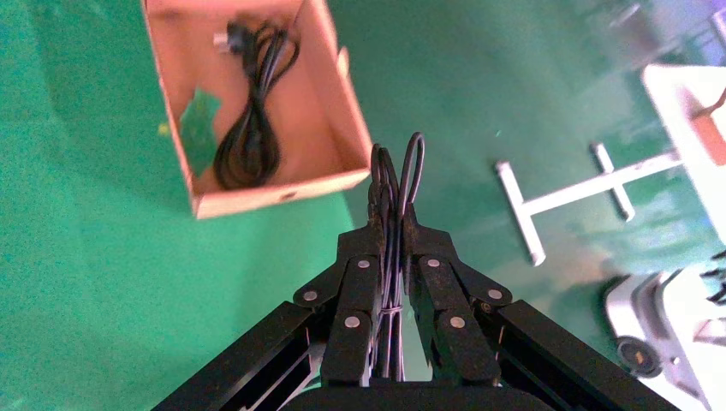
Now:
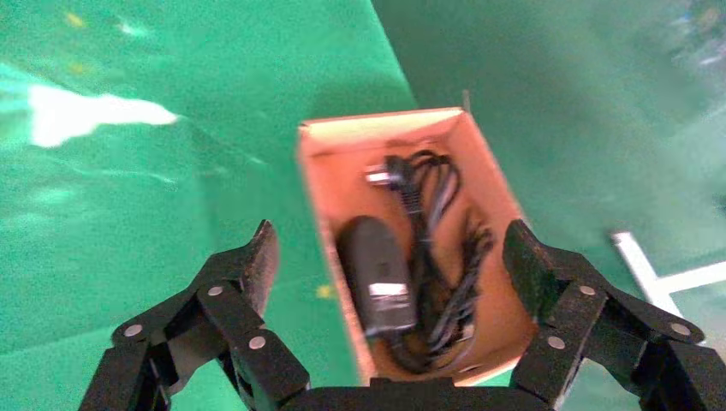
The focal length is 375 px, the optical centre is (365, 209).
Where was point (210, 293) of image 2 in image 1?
on the gripper
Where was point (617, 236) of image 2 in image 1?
[500, 167]
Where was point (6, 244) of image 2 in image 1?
out of view
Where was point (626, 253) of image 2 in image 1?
[504, 181]
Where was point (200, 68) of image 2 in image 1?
out of view
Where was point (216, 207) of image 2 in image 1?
[51, 43]
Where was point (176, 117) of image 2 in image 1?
out of view
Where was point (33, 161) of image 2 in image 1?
out of view
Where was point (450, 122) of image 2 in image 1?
[296, 0]
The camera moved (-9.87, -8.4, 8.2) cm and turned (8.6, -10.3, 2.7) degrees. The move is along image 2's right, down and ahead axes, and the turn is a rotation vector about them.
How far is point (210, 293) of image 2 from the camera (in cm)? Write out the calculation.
Match in image 1: it moves with the camera, so can't triangulate
Depth by eye ≈ 10.1 cm
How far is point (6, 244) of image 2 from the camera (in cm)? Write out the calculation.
Match in image 1: out of view, so can't triangulate
Depth by eye ≈ 26.6 cm
